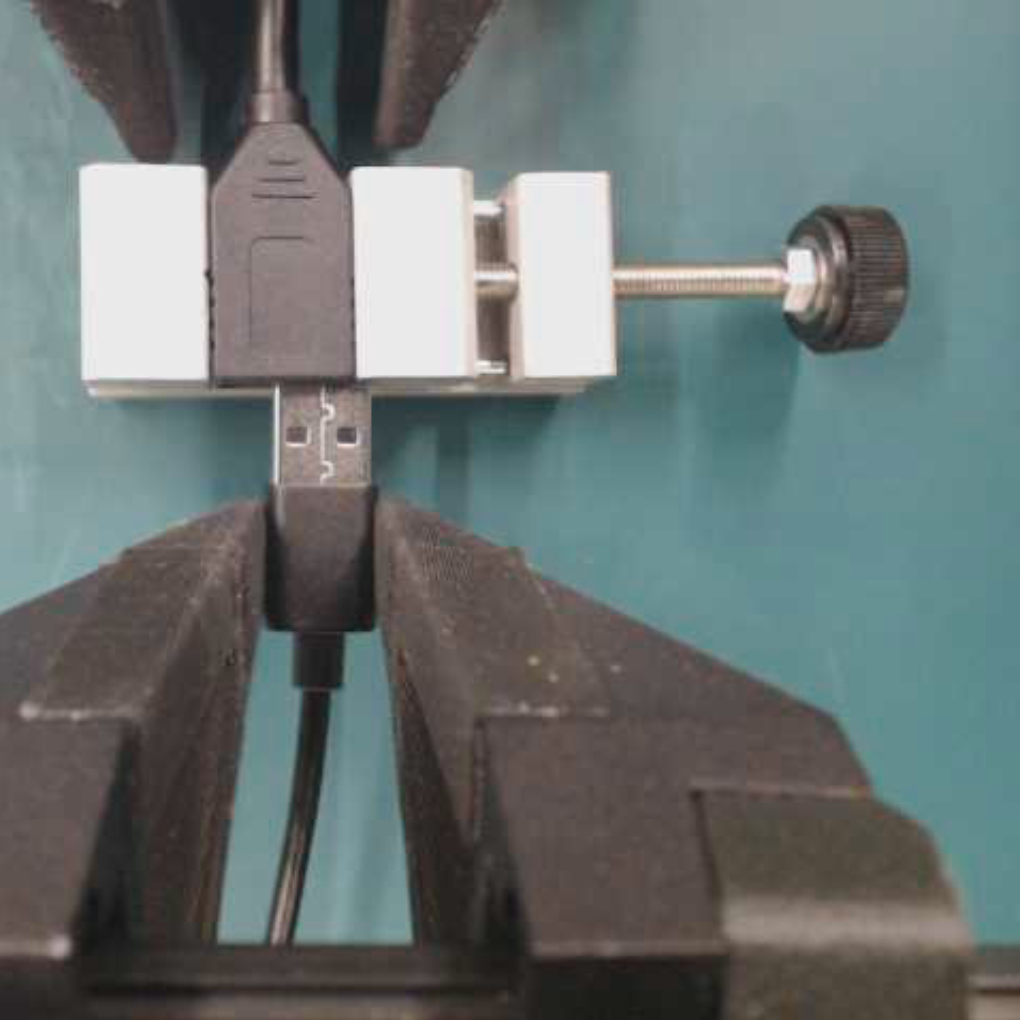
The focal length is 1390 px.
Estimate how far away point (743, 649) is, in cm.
18.8
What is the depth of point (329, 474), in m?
0.17
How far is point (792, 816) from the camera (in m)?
0.08
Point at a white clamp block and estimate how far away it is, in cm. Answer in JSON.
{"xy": [146, 214], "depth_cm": 15.0}
